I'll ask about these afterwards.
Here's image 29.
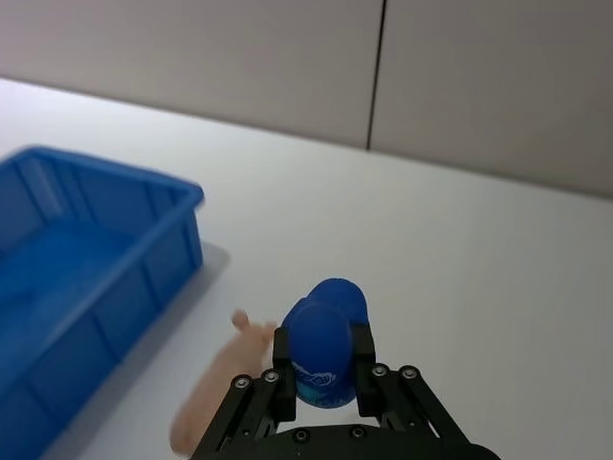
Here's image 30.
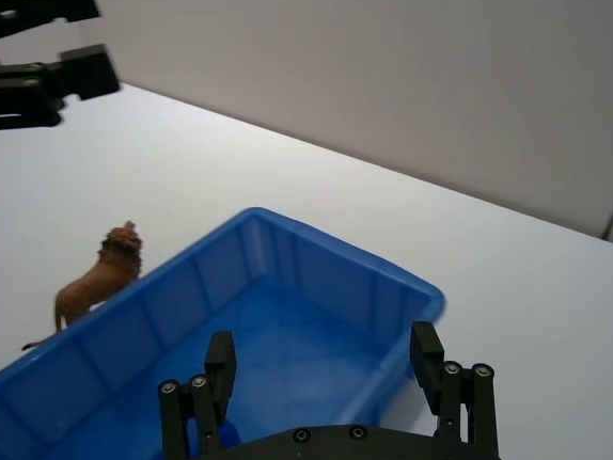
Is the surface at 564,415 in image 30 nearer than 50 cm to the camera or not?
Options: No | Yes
Yes
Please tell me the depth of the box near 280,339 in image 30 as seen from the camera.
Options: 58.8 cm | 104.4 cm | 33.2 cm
33.2 cm
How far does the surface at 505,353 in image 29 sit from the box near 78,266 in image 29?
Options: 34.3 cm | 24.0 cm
34.3 cm
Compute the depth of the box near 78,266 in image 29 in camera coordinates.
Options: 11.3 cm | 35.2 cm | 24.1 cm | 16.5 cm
35.2 cm
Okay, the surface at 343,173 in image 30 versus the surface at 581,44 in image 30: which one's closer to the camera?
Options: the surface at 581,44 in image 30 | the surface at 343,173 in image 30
the surface at 581,44 in image 30
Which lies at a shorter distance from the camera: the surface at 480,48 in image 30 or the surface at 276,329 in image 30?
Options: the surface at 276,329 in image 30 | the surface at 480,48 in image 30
the surface at 276,329 in image 30
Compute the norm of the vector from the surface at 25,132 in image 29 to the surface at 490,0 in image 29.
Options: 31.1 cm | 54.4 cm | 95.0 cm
54.4 cm
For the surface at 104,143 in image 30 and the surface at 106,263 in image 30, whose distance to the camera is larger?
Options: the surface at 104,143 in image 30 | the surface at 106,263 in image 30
the surface at 104,143 in image 30
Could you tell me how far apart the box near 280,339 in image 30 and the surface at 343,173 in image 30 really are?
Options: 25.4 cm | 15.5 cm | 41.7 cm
25.4 cm
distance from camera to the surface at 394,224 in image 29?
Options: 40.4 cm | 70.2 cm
40.4 cm
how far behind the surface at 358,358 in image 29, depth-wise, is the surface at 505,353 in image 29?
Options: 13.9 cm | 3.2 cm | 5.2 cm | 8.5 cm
13.9 cm
